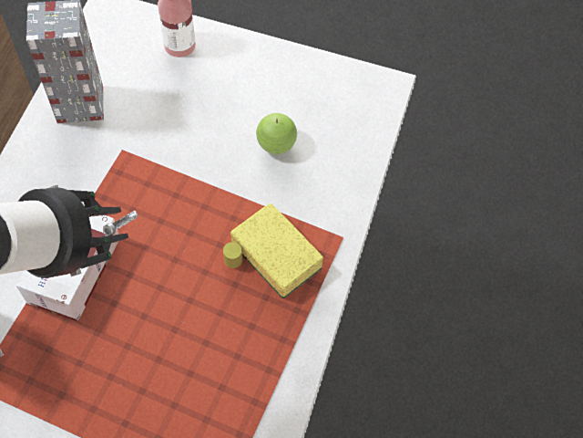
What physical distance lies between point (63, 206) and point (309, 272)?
0.43m

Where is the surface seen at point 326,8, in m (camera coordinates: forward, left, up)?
(2.502, -0.101, 0.604)

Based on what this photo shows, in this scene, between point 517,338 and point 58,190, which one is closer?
point 58,190

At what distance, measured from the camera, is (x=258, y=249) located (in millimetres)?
1155

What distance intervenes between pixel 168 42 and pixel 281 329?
18.99 inches

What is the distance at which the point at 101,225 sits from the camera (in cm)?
113.8

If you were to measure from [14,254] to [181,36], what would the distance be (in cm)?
63.5

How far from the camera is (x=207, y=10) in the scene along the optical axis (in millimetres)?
2486

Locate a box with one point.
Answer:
(66, 60)

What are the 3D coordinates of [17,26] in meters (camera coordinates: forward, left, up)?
(2.439, 0.768, 0.538)

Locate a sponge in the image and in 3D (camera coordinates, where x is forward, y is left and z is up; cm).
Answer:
(277, 250), at (115.5, 1.9, -4.2)

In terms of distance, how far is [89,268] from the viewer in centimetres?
111.6

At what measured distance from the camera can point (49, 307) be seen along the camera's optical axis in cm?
112.4

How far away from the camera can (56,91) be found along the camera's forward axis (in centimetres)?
121.6

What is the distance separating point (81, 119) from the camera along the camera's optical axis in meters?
1.28

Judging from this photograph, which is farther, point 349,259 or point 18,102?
point 18,102

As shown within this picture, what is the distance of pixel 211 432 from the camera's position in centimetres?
107.4

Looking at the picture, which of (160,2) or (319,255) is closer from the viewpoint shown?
(319,255)

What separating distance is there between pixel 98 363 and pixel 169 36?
0.50 m
